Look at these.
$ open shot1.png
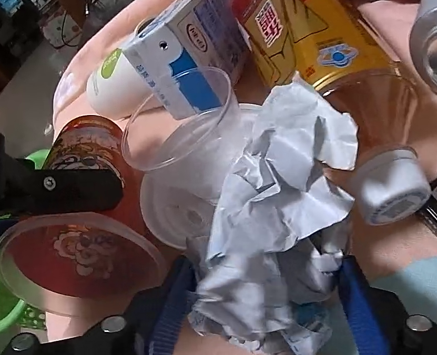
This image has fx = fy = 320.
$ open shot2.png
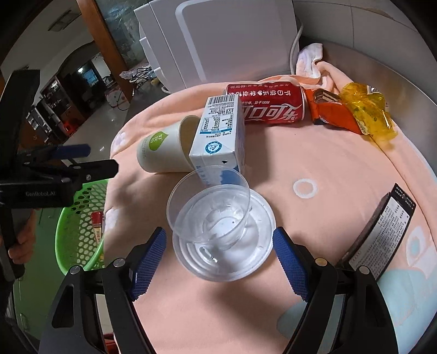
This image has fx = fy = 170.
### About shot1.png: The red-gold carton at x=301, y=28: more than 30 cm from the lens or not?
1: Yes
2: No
2

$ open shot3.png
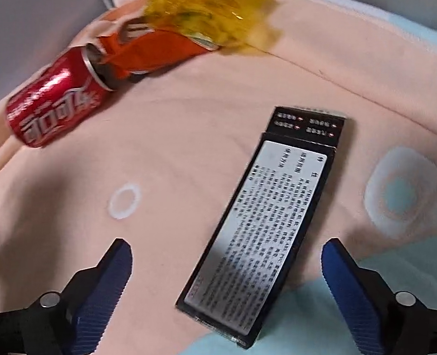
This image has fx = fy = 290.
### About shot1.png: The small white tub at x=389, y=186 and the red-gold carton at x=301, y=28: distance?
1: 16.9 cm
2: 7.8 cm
2

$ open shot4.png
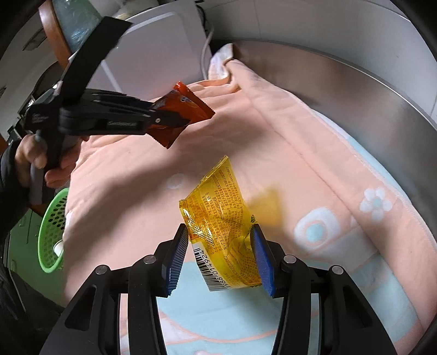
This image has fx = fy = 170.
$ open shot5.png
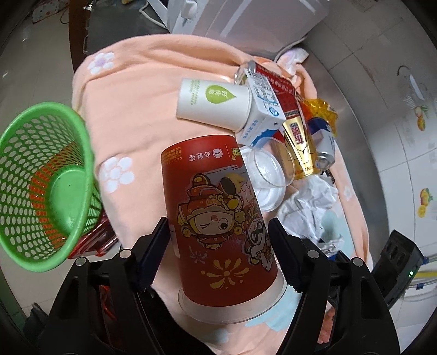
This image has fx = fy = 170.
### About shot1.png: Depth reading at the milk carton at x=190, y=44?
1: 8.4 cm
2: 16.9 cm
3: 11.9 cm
2

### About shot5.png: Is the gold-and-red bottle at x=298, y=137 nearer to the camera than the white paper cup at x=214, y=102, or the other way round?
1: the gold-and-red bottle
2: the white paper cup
2

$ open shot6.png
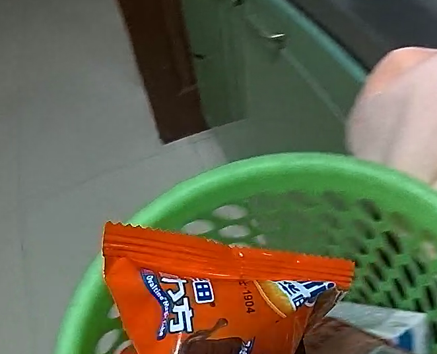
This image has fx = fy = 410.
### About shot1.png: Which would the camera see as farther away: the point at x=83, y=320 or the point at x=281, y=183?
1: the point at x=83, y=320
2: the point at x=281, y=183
1

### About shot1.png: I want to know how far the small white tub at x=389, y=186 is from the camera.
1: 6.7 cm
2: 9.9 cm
2

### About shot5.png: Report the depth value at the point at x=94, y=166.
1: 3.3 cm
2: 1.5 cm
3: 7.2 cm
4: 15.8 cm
4

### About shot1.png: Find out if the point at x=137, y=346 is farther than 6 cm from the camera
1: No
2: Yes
2

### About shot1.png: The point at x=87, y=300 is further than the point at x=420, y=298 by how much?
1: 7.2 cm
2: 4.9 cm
1

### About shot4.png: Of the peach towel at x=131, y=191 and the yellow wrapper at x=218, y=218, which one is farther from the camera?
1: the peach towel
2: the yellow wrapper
1

